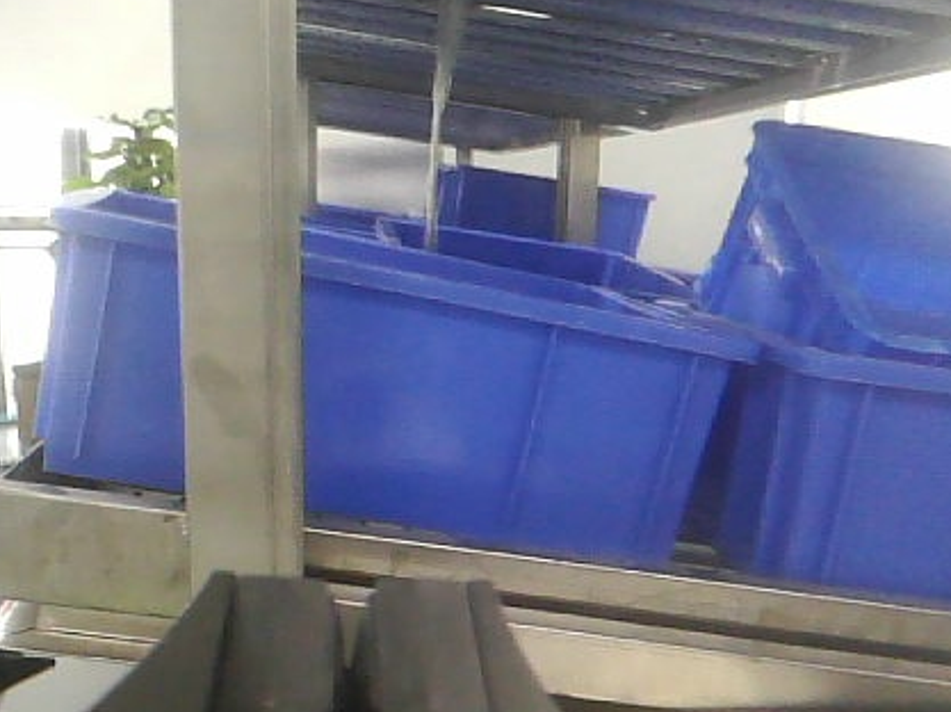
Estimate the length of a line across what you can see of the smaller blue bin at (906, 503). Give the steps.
Real size ≈ 14.8 cm
Opposite edges: (894, 594), (926, 366)
Size in pixels = √((926 - 894)² + (594 - 366)²) = 230 px
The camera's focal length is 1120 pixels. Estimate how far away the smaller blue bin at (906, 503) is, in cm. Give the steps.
Depth = focal length × real size / size in pixels = 1120 × 14.8 / 230 = 72.1 cm
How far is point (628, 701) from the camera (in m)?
0.661
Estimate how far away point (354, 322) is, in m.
0.720
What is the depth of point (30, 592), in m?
0.683
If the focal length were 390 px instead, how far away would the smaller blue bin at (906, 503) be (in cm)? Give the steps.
Depth = focal length × real size / size in pixels = 390 × 14.8 / 230 = 25.1 cm
